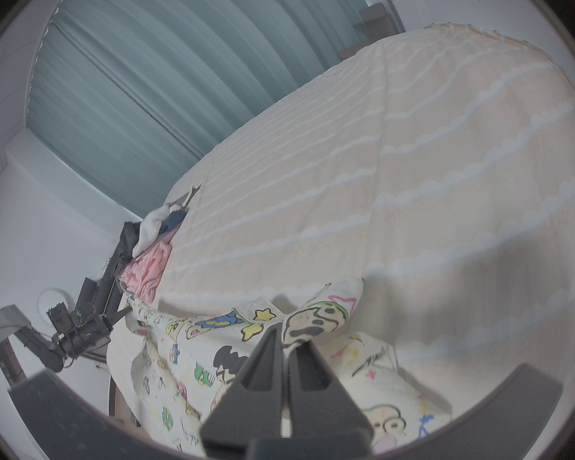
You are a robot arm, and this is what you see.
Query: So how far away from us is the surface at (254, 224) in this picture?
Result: ~31.4 centimeters.
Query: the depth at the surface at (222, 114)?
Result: ~114.4 centimeters.
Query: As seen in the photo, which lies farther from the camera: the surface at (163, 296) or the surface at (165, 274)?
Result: The surface at (165, 274).
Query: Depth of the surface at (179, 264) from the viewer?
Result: ~42.7 centimeters.
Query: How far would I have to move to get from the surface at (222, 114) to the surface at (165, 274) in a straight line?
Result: ~125.4 centimeters.
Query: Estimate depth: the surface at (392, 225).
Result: ~16.7 centimeters.
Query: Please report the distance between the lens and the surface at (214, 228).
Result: ~40.4 centimeters.
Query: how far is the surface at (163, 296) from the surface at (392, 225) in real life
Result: ~54.1 centimeters.
